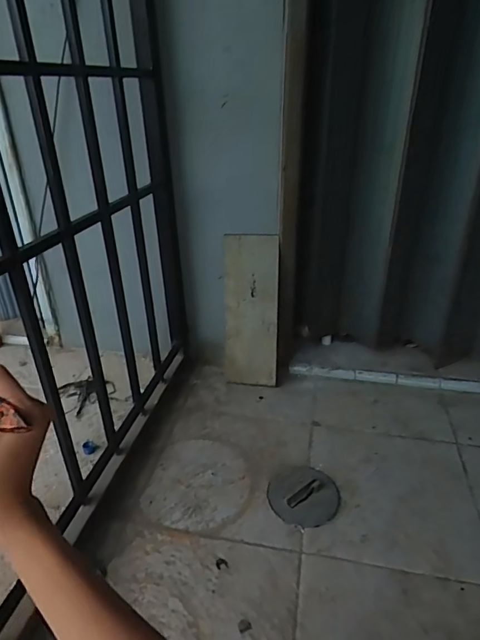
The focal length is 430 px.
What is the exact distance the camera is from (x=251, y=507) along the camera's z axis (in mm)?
751

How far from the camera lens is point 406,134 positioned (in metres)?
0.81

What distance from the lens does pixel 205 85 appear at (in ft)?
2.67

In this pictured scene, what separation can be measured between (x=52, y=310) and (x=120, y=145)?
559mm

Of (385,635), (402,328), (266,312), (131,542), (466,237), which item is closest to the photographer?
(385,635)

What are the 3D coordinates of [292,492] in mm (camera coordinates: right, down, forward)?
(95, 310, 771)

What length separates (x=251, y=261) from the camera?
0.95 meters

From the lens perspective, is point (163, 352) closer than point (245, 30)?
No

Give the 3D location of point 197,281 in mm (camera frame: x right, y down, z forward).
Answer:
(-101, -90, 1013)

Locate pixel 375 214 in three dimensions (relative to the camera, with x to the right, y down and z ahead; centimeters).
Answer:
(28.6, -22.3, 90.4)

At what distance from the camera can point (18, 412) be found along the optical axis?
11.37 inches

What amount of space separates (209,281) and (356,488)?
1.751 feet

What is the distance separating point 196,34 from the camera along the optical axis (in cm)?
76.8

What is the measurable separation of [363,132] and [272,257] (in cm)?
30.8

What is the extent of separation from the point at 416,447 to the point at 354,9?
0.81 meters

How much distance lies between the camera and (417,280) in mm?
988

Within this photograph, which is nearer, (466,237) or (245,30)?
(245,30)

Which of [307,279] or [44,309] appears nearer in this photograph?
[307,279]

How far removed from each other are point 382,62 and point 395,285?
19.72 inches

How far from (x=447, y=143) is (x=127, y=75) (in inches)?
24.23

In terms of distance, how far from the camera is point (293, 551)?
68.4 cm

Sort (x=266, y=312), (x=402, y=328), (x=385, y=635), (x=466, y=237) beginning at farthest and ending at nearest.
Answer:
(x=402, y=328) > (x=266, y=312) > (x=466, y=237) > (x=385, y=635)

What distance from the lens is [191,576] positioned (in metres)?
0.65
